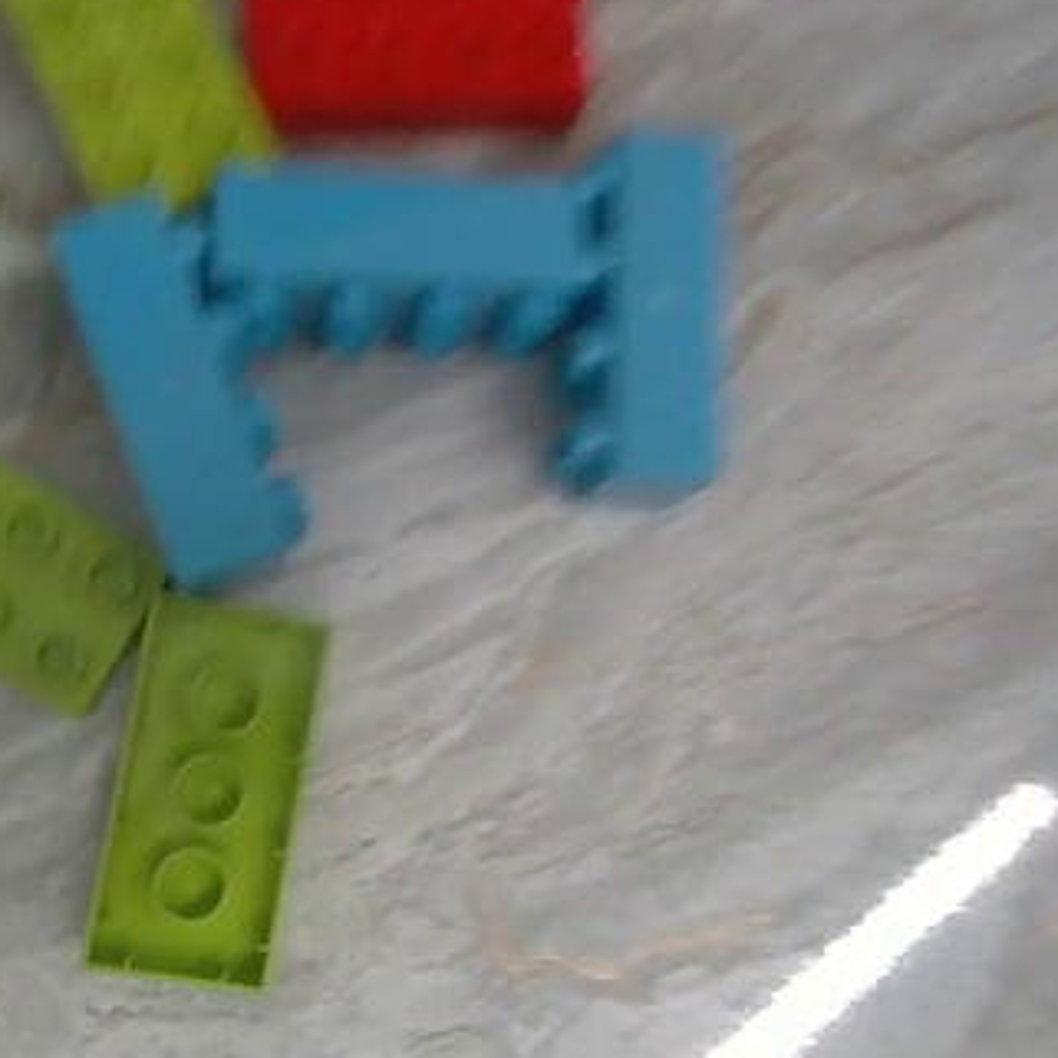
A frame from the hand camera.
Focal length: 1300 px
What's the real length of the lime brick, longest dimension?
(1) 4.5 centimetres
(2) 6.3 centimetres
(2)

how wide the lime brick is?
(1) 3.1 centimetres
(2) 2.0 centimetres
(1)

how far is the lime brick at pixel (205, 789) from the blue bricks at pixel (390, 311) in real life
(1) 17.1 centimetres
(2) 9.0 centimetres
(2)

